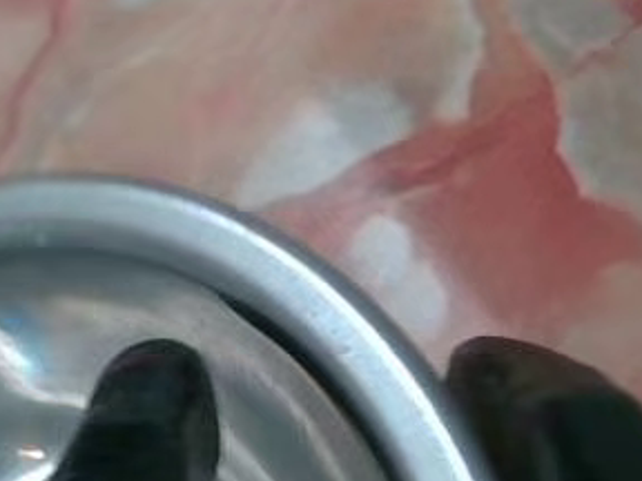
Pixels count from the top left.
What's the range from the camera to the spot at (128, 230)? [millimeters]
About 103 mm from the camera.
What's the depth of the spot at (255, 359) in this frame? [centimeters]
10.0 cm or so.
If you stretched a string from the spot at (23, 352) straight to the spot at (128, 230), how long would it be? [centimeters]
Around 3.0 cm, point to point.
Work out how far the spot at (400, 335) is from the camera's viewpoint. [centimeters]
I'd estimate 9.0 cm.
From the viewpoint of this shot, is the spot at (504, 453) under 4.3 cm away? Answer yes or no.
No
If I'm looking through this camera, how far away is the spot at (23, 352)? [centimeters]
I'd estimate 12.0 cm.
